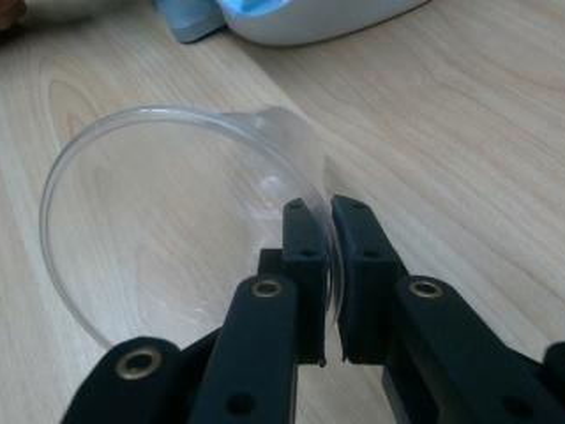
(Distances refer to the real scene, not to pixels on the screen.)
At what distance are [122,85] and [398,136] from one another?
16.9cm

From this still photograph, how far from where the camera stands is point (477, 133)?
7.48 inches

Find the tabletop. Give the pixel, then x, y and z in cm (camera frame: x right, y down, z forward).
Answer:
(532,159), at (11.8, -2.5, 17.9)

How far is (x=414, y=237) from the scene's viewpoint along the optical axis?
166 millimetres

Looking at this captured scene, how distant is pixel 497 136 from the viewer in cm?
18.7

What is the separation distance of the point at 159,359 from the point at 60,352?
0.129 metres

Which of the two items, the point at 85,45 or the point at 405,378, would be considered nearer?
the point at 405,378

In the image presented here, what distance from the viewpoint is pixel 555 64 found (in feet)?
0.679

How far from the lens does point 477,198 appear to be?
0.565 feet

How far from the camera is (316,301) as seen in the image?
80 millimetres

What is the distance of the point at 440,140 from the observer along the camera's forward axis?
19.1cm

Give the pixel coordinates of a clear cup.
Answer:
(179,219)

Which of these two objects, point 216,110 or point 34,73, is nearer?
point 216,110

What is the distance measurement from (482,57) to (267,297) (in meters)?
0.214

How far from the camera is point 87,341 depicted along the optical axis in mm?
159

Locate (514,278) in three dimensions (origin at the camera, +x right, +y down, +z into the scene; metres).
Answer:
(0.094, 0.027, 0.153)

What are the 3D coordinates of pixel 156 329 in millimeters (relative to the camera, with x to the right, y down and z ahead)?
(-50, 46, 151)

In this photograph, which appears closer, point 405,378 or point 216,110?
point 405,378

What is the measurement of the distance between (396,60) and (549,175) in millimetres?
103
